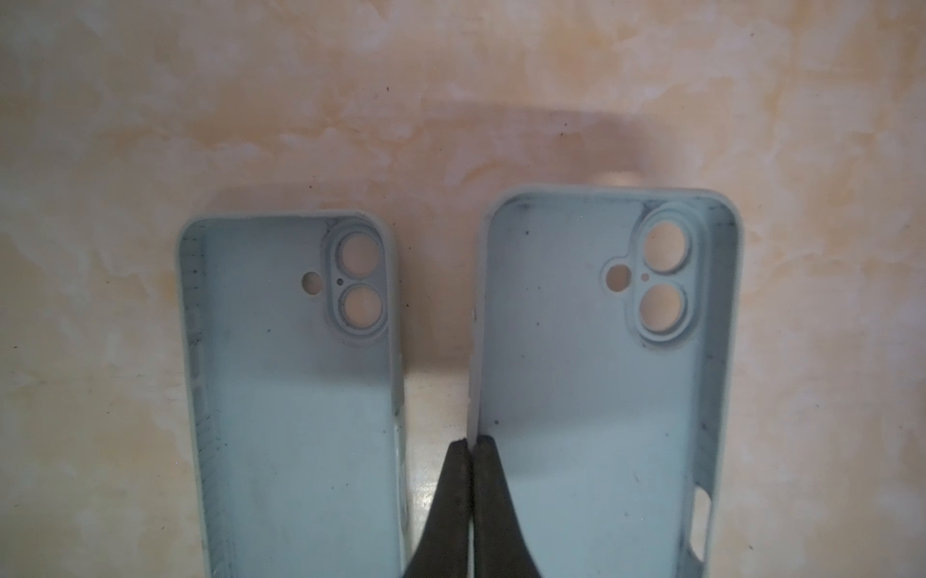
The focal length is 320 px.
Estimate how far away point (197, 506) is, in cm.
12.1
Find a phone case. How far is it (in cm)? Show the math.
Position in the image: (294, 376)
Edge pixels: (189, 401), (402, 390)
Span in pixels = √((402 - 189)² + (401 - 390)²) = 213 px
Real span ≈ 7.8 cm
Distance = focal length × real span / span in pixels = 320 × 7.8 / 213 = 11.7 cm
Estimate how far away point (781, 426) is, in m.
0.13
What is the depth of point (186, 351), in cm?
11.8
